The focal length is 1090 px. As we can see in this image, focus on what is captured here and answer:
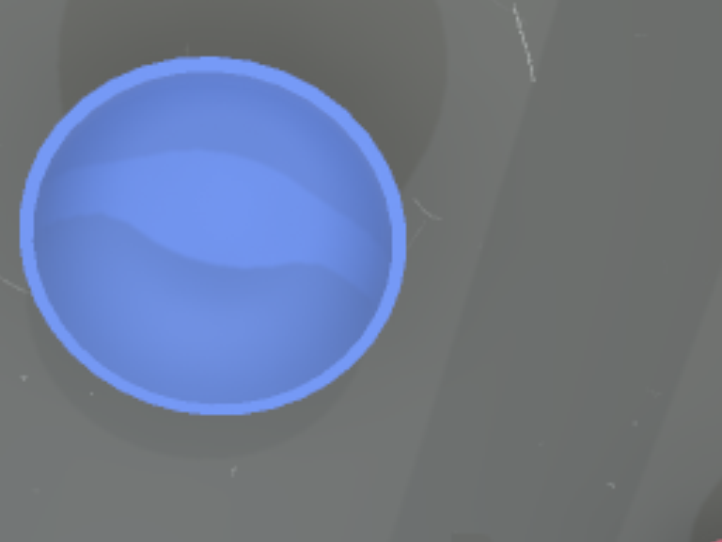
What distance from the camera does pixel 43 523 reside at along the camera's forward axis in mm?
295

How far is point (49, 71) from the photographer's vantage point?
0.801 ft

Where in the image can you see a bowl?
(212, 235)

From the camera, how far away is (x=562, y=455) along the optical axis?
29.2cm

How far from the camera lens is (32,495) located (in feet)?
0.955

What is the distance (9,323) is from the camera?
0.270 m
